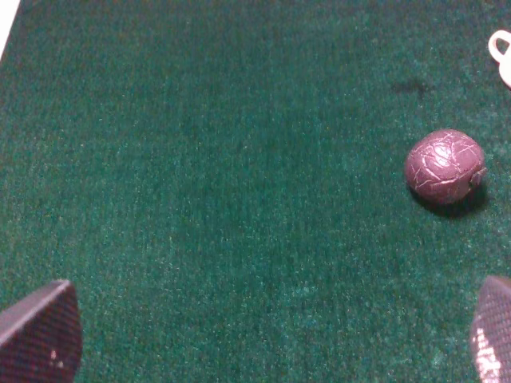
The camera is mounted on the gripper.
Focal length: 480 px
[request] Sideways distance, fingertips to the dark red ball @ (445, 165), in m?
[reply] About 0.142 m to the right.
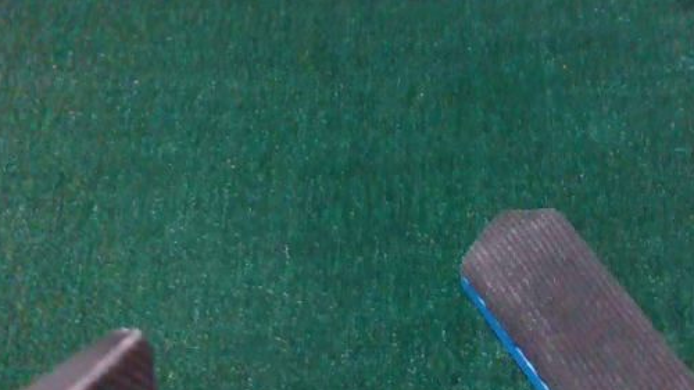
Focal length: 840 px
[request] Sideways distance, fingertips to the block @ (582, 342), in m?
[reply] About 0.056 m to the right.
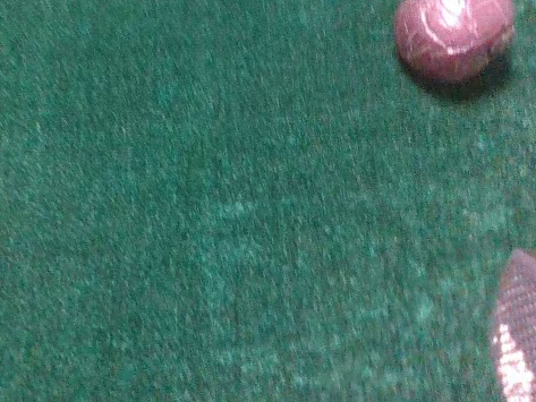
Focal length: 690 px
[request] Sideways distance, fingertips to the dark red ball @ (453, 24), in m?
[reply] About 0.133 m to the right.
